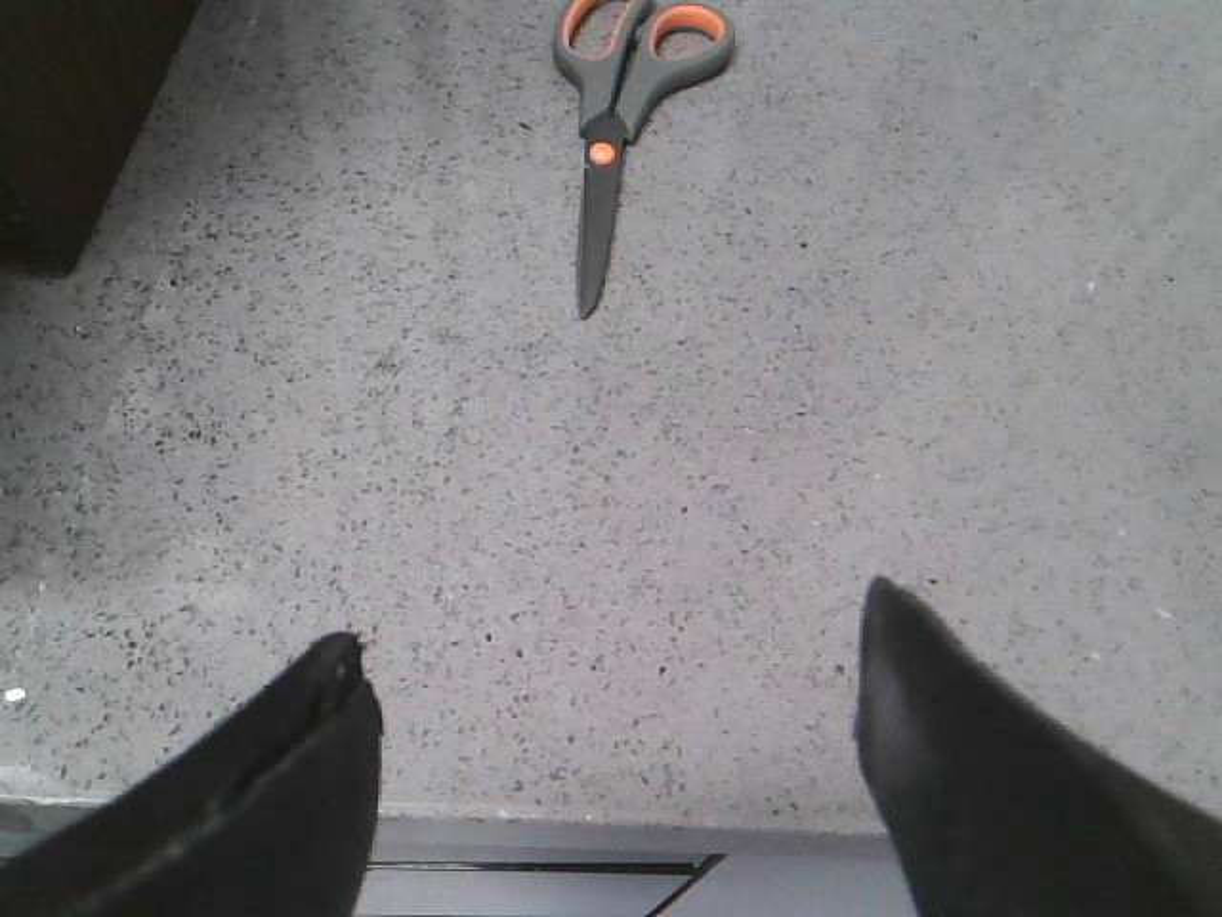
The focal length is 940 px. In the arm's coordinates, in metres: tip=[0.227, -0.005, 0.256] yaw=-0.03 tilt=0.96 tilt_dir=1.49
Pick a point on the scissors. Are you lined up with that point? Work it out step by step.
Scissors: pixel (621, 81)
Going straight down, the gripper lands at: (589, 897)
Error right in the picture: about 0.013 m
Error up in the picture: about 0.319 m
Picture right, in the arm's axes = (cos(yaw), sin(yaw)) = (cos(-0.03), sin(-0.03)) = (1.000, -0.030)
Picture up, in the arm's axes = (-sin(yaw), cos(yaw)) = (0.030, 1.000)
Move = error right * picture right + error up * picture up = 0.013 * (1.000, -0.030) + 0.319 * (0.030, 1.000) = (0.023, 0.319) m
Target = tip + move = (0.227, -0.005) + (0.023, 0.319) = (0.250, 0.314) m
Distance to move = sqrt(0.023^2 + 0.319^2) = 0.320 m
Lined up (within 0.02 m)? 0.320 >= 0.02, so no
